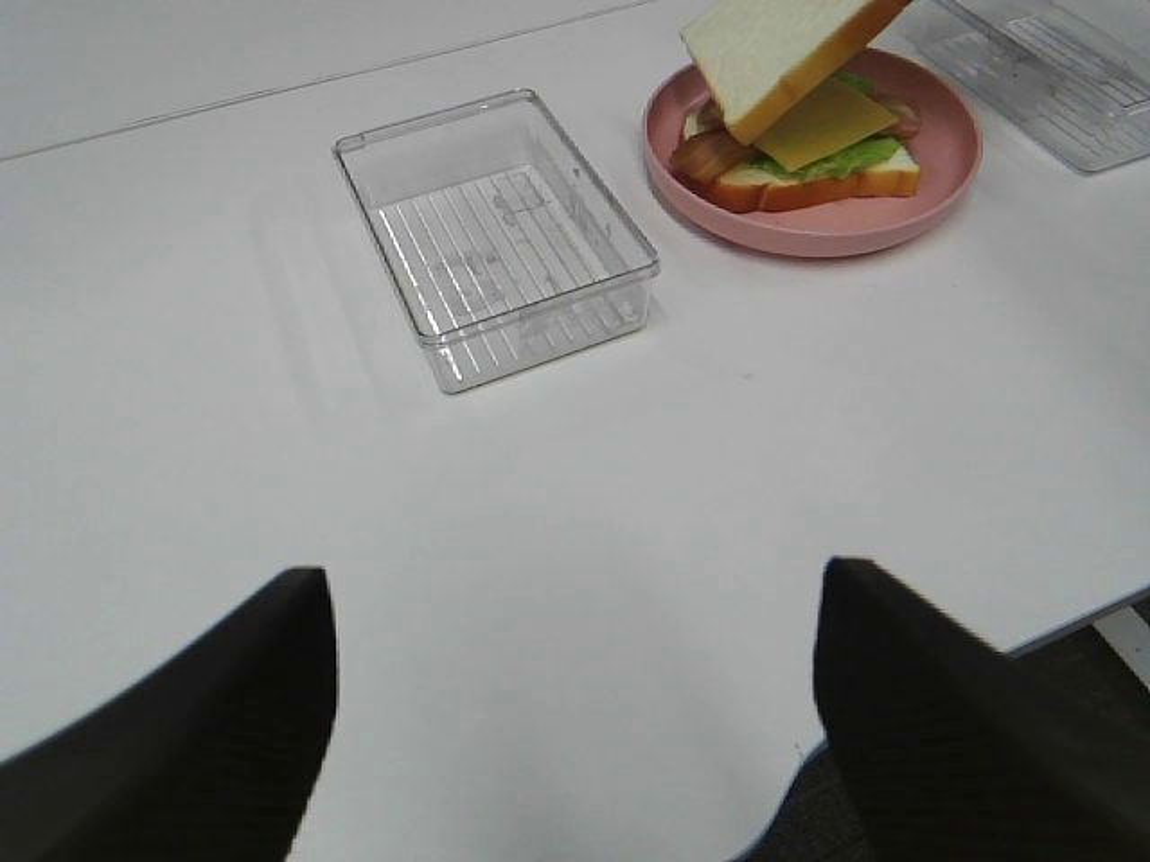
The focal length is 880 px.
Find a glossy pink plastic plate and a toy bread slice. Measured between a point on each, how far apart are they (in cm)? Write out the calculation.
Glossy pink plastic plate: at (859, 225), depth ≈ 54.0 cm
Toy bread slice: at (744, 189), depth ≈ 54.1 cm
Offset in the image plane ≈ 7.3 cm
Depth offset = 54.1 - 54.0 = 0.1 cm
Total distance = sqrt(offset in the image plane^2 + depth offset^2) = sqrt(7.3^2 + 0.1^2) = 7.3 cm
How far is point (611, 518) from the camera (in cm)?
41.7
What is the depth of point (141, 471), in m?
0.446
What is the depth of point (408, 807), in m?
0.338
